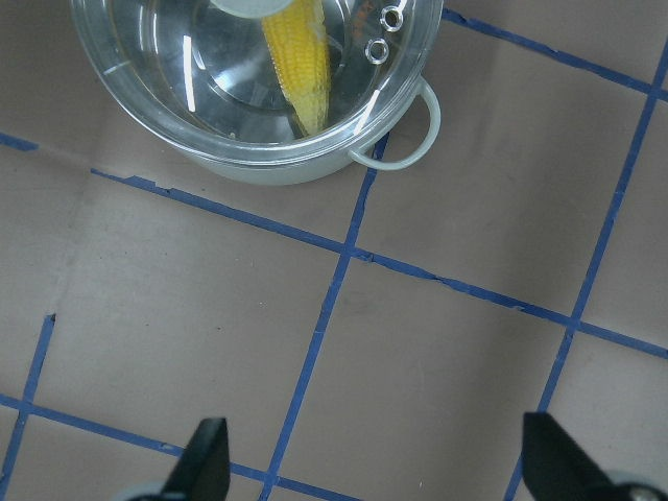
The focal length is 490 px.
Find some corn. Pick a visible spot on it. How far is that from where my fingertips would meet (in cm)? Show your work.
Where the fingertips would meet: at (371, 425), depth ≈ 16.0 cm
Corn: at (295, 36), depth ≈ 36.1 cm
Ahead = object depth − fingertip depth = 36.1 − 16.0 = 20.1 cm
Right of the fingertips ≈ -4.2 cm
Down from the fingertips ≈ -21.7 cm
Straight-line distance = √(ahead² + right² + down²) = √(20.1² + (-4.2)² + (-21.7)²) = 29.9 cm
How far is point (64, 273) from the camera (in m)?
0.451
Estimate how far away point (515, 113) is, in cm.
46.2
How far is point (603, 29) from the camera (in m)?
0.461
